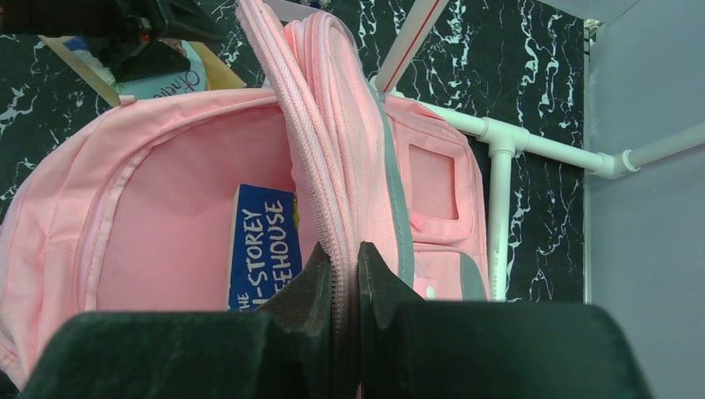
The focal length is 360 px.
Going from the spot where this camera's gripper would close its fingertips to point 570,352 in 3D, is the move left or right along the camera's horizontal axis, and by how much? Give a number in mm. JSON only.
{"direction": "right", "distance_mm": 27}

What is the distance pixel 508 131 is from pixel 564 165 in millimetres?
127

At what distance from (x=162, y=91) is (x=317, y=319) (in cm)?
43.1

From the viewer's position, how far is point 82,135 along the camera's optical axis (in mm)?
273

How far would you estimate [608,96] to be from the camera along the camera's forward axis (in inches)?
23.34

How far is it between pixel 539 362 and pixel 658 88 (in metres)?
0.67

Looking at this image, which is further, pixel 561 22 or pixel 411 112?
pixel 561 22

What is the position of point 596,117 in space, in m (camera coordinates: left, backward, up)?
(-0.396, -0.581, 0.139)

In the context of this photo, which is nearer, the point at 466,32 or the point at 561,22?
the point at 466,32

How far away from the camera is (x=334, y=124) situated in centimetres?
13.1

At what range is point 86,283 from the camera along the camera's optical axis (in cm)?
26.7

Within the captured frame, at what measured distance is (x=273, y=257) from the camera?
1.038 ft

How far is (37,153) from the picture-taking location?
0.37 metres

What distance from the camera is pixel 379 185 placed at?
164mm

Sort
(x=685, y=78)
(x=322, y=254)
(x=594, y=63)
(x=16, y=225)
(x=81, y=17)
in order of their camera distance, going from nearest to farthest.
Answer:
(x=322, y=254)
(x=16, y=225)
(x=81, y=17)
(x=685, y=78)
(x=594, y=63)

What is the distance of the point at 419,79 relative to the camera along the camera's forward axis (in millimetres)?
511

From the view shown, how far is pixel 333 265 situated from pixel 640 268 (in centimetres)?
52.7

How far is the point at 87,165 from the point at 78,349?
1.009ft

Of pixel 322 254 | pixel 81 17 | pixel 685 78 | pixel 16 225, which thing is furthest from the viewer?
pixel 685 78

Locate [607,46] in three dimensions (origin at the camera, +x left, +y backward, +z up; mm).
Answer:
(-446, -625, 274)

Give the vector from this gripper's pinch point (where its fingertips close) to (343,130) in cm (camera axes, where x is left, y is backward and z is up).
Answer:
(-0.4, 1.7, 4.4)

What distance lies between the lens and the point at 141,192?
29.9 cm

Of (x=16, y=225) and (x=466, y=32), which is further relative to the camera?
(x=466, y=32)

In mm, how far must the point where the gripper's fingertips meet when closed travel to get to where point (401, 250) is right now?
35

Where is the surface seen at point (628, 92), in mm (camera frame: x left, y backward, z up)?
(-434, -562, 175)

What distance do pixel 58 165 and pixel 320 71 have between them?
24.8cm

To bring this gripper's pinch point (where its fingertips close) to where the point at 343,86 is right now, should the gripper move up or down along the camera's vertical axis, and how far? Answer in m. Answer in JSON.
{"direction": "up", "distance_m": 0.064}
